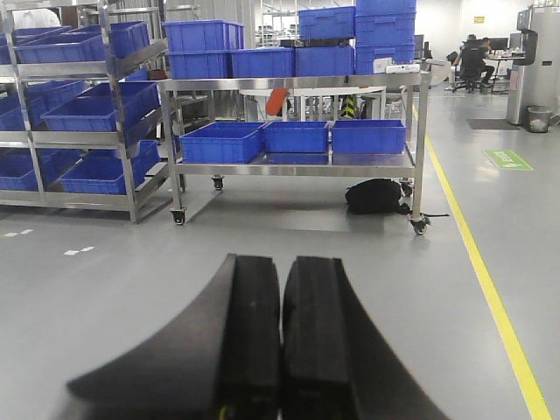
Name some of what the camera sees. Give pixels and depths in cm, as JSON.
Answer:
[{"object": "rack", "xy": [112, 68], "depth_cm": 233.1}, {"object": "steel cart", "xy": [297, 85], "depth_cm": 223.5}, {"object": "black bag", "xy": [377, 197], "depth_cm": 255.8}]

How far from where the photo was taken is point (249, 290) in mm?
94

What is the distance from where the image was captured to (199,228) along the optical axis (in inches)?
96.98

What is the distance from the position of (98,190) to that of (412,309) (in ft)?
6.083

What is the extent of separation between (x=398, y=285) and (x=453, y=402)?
618 millimetres

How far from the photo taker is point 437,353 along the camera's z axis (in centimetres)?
144.0

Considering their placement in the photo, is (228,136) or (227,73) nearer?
(227,73)

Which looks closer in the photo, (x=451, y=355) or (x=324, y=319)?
(x=324, y=319)

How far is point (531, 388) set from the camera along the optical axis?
4.254 feet

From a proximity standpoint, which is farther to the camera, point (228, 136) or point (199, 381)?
point (228, 136)

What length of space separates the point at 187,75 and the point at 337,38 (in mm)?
831

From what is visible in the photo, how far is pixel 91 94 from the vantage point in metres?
2.815

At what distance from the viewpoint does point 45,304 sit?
1.802 metres

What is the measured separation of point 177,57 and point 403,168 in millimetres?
1322

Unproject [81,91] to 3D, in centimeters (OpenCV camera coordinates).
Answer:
(-134.3, -70.1, 313.8)

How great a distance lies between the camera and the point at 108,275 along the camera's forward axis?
6.566ft

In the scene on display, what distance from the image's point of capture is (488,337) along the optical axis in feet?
4.961

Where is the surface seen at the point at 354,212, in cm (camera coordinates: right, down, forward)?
(51.6, 13.9, 261.0)
